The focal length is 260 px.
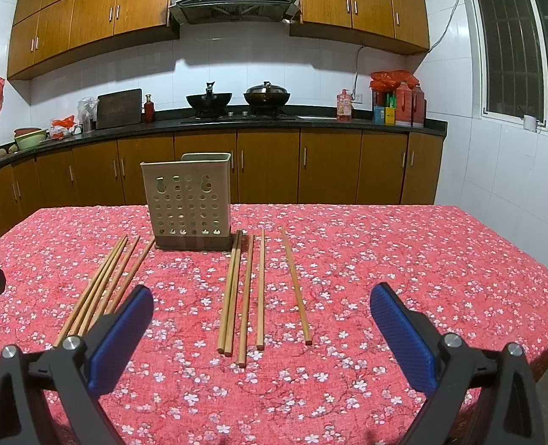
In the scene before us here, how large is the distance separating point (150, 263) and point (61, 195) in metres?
1.70

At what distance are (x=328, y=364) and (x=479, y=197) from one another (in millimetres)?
1792

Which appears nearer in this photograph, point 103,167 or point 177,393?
point 177,393

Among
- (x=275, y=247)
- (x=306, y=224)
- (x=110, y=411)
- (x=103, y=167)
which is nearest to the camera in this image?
(x=110, y=411)

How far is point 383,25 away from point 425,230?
1.83 meters

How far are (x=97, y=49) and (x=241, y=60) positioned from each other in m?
1.20

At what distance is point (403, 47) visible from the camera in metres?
1.62

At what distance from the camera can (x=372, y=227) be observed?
0.50 m

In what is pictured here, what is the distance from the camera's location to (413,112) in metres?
1.73

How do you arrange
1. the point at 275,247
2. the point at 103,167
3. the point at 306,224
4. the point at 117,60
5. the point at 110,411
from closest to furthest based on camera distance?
the point at 110,411, the point at 275,247, the point at 306,224, the point at 103,167, the point at 117,60

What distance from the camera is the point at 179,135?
1399 millimetres

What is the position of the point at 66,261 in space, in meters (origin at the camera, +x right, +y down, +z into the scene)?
(-0.348, 0.069, 0.336)

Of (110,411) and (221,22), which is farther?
(221,22)

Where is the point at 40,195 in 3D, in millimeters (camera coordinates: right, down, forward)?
(-1705, -183, 1338)

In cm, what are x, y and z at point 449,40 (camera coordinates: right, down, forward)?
(135.6, -135.9, 127.0)

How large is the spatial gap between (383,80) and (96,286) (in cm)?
225.9

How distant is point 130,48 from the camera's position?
1.54 meters

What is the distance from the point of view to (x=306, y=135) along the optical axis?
151.4 centimetres

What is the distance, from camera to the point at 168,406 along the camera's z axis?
166 mm

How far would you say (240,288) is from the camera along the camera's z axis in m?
0.32

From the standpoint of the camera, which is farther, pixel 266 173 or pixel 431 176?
pixel 431 176

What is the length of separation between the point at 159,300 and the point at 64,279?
0.17m

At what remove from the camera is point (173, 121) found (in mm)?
1619
